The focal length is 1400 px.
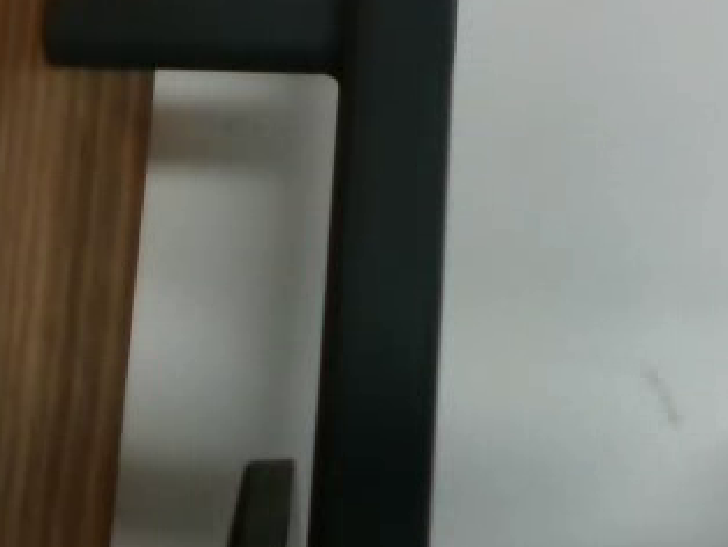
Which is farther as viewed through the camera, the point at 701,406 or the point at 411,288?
the point at 701,406

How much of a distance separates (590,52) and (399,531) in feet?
0.362

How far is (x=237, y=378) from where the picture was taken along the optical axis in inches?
9.35

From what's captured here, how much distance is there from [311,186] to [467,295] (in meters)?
0.033

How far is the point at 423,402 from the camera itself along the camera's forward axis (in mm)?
170

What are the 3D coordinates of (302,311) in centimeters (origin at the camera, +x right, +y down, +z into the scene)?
(-1.0, 0.7, 23.9)

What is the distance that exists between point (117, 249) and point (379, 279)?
7.7 cm

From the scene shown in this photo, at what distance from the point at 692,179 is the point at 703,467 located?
0.048 meters

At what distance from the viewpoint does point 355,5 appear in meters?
0.182

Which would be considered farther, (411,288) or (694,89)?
(694,89)

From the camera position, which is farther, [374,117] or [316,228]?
[316,228]

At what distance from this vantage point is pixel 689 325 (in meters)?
0.230

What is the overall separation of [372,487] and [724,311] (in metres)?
0.089

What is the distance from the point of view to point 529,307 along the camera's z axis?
0.235 metres

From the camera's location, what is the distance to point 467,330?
235mm

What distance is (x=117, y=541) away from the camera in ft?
0.759

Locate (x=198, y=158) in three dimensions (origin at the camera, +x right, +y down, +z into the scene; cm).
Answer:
(-2.9, -2.0, 24.7)

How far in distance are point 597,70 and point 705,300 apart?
4.4 centimetres

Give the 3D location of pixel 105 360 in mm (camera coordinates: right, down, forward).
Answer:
(-42, 14, 230)

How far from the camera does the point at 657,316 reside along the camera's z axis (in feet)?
0.760

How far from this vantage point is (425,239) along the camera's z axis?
0.570ft
